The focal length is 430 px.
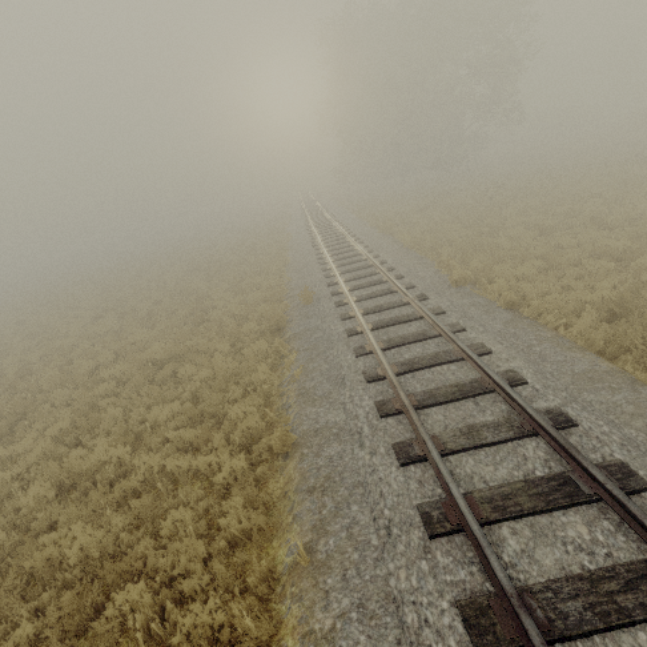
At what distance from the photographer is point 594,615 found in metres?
4.12

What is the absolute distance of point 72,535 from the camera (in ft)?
22.2

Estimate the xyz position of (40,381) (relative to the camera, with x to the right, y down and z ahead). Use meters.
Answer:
(-9.32, 1.88, 13.49)

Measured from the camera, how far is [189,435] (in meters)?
8.66

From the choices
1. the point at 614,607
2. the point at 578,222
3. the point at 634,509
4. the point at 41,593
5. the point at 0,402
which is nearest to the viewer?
the point at 614,607

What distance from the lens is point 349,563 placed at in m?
5.27

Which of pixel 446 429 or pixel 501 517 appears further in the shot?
pixel 446 429

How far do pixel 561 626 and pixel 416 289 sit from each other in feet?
31.8

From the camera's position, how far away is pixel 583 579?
173 inches

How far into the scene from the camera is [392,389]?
8222 millimetres

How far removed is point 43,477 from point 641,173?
2790 cm

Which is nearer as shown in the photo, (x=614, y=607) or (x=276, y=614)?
(x=614, y=607)

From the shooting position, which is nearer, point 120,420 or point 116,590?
point 116,590

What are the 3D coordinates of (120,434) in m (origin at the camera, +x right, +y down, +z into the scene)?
(-4.59, 2.47, 9.48)

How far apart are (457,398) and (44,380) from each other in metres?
12.6

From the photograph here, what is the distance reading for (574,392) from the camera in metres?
7.27

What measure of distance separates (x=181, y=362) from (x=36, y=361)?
27.1ft

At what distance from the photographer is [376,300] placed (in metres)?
13.0

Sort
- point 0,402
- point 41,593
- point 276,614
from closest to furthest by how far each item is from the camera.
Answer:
point 276,614, point 41,593, point 0,402

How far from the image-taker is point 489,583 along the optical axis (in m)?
4.59
